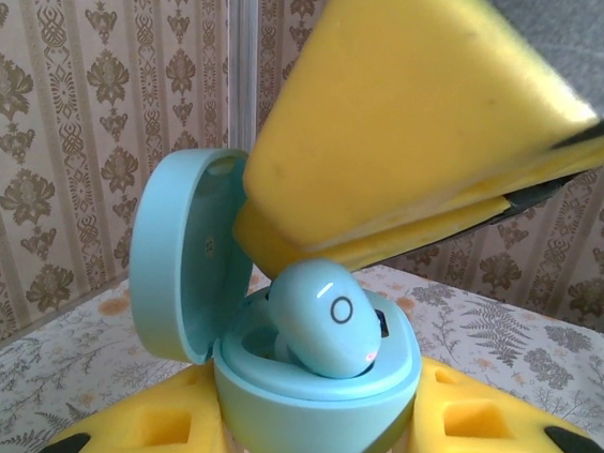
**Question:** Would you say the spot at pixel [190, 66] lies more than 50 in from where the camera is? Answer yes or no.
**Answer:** no

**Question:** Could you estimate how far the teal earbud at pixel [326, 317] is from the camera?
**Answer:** 2.4 in

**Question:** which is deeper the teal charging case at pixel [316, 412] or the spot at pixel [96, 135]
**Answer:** the spot at pixel [96, 135]

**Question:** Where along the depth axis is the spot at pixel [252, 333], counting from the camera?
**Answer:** 3.1 in

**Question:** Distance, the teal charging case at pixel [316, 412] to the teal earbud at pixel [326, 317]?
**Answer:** 0.6 in

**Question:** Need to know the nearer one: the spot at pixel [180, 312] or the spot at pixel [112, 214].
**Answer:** the spot at pixel [180, 312]

